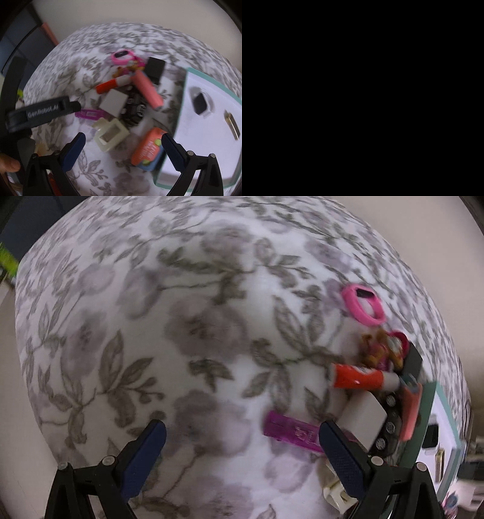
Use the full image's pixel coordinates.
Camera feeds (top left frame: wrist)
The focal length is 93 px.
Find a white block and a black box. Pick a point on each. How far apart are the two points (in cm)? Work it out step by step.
White block: at (114, 103), depth ≈ 15.8 cm
Black box: at (155, 67), depth ≈ 16.8 cm
Difference across the image ≈ 11.0 cm
Depth difference = 16.8 - 15.8 = 1.0 cm
Straight-line distance = sqrt(difference across the image^2 + depth difference^2) = sqrt(11.0^2 + 1.0^2) = 11.0 cm
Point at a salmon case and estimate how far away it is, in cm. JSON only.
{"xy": [147, 89], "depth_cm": 13.6}
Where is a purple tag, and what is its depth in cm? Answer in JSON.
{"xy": [91, 115], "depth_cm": 16.1}
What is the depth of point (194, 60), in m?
0.187
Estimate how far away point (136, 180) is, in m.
0.122
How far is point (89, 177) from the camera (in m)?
0.135
